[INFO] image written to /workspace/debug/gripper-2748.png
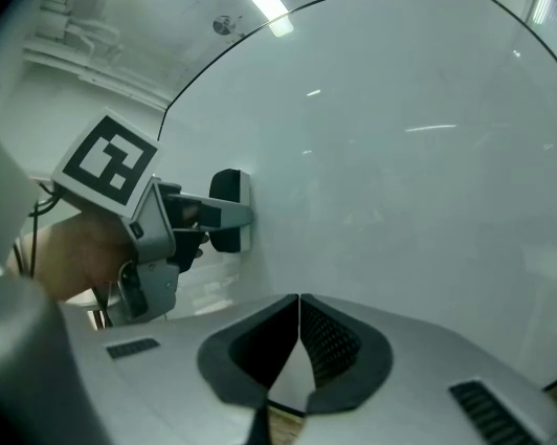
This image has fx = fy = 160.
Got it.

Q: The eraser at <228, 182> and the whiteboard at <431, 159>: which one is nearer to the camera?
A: The whiteboard is nearer the lens.
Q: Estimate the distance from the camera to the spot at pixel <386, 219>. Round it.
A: Somewhere near 12cm.
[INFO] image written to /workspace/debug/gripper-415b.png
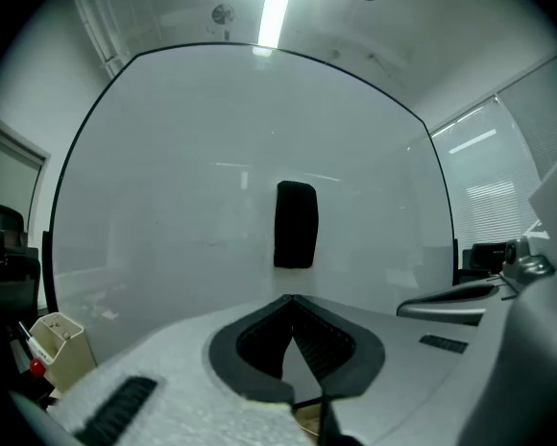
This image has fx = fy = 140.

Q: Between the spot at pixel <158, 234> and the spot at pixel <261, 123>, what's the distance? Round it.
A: Around 23cm.
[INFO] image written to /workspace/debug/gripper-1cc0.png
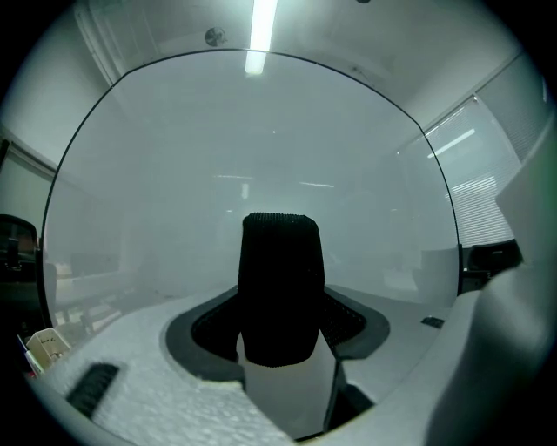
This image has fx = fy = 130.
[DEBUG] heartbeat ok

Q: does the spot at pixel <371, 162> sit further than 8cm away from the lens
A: yes
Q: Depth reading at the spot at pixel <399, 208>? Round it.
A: It's roughly 15cm from the lens.
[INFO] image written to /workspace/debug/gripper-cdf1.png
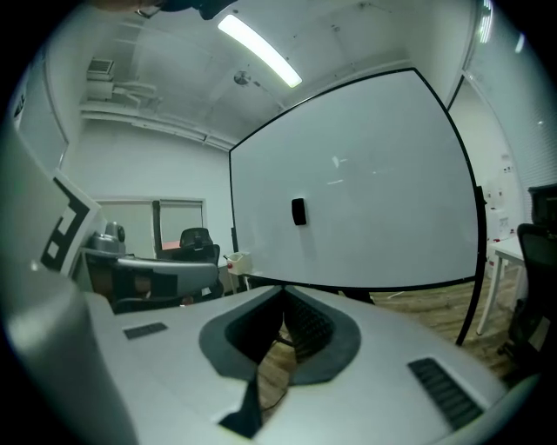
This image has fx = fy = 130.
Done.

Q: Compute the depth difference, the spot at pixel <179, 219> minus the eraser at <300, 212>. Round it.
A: 135cm more distance.
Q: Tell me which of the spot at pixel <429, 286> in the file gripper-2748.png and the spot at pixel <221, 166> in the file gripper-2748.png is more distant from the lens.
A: The spot at pixel <221, 166> in the file gripper-2748.png sits farther back.
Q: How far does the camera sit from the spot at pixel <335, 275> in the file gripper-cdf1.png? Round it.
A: Roughly 47cm.
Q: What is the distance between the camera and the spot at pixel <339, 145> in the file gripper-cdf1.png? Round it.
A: Roughly 45cm.
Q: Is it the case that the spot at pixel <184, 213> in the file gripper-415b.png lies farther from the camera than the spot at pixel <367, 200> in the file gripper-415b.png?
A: no
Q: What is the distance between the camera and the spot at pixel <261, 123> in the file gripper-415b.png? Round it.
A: 22cm from the camera.
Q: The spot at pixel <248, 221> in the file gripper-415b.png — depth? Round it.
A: The depth is 19cm.
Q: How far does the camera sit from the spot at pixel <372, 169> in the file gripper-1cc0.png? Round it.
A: That's 15cm.
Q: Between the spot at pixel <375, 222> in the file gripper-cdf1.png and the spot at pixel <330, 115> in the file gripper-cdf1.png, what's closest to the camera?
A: Looks like the spot at pixel <375, 222> in the file gripper-cdf1.png.
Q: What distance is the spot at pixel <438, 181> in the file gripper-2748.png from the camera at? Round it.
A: 10cm or so.
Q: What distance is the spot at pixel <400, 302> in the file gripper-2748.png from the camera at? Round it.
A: 11cm, roughly.
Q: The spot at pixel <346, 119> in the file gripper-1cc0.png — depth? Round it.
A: It's about 16cm away.
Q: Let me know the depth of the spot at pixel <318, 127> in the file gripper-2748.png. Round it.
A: Looks like 16cm.
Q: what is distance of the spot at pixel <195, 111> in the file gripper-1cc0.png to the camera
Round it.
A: It's roughly 15cm from the lens.
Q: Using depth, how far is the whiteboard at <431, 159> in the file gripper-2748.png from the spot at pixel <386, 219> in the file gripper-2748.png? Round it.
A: It's about 7cm.
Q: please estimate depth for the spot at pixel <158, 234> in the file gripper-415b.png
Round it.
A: Roughly 16cm.
